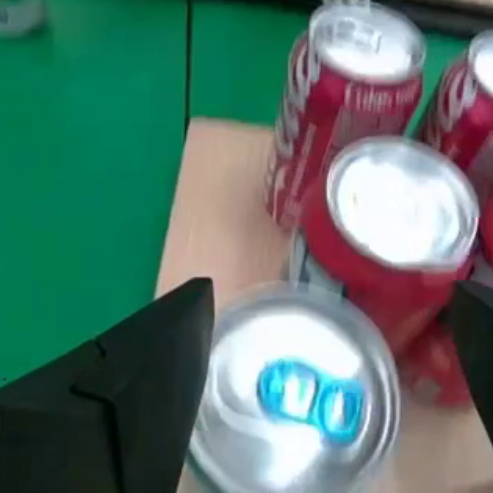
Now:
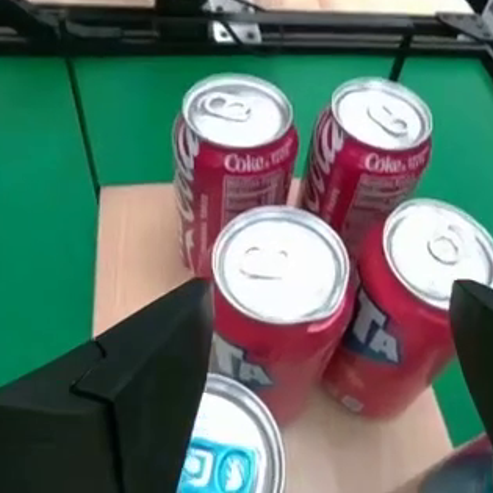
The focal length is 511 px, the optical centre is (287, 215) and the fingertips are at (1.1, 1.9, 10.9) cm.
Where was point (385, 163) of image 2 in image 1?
out of view
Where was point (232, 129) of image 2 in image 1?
[359, 56]
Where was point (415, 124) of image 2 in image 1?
out of view
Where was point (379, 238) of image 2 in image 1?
out of view
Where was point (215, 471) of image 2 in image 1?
[316, 401]
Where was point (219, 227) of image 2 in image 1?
[321, 164]
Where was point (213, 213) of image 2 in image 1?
[317, 151]
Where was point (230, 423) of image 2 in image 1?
[336, 353]
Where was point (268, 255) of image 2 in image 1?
[387, 191]
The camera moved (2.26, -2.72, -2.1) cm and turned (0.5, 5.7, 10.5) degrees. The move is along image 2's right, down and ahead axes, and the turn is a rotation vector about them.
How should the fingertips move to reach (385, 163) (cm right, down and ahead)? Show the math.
Same point in image 1: out of view, so can't triangulate
Depth: about 25.4 cm
Right of the camera = (x - centre x) * depth / focal length = (385 - 287) * 25.4 / 511 = 4.9 cm
Down from the camera = (y - centre y) * depth / focal length = (163 - 215) * 25.4 / 511 = -2.6 cm
From the fingertips = (right, down, depth) - fingertips = (4.9, -2.6, 25.4) - (1.1, 1.9, 10.9) = (3.8, -4.5, 14.5) cm
Between the fingers? no
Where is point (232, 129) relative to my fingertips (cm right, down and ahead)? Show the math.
Same point in image 1: (359, 56)
Lens distortion: small
With the camera's turn undone = (359, 56) rotated by (-0.5, -5.7, -10.5) degrees = (278, 56)
Shift in y = 56 - 129 = -73 px
Pixels from centre = 56 - 215 = -159 px
Depth = (focal length * move down - pixels from centre * move ahead) / shift = (511 * (-2.72) - (-159) * (-2.1)) / (-73) = (-1389.92 - 333.9) / (-73) = -1723.82 / (-73) = 23.6 cm
Right of the camera = (x - centre x) * depth / focal length = (232 - 287) * 23.6 / 511 = -2.5 cm
Down from the camera = (y - centre y) * depth / focal length = (129 - 215) * 23.6 / 511 = -4.0 cm
From the fingertips = (right, down, depth) - fingertips = (-2.5, -4.0, 23.6) - (1.1, 1.9, 10.9) = (-3.6, -5.9, 12.7) cm
Between the fingers? no
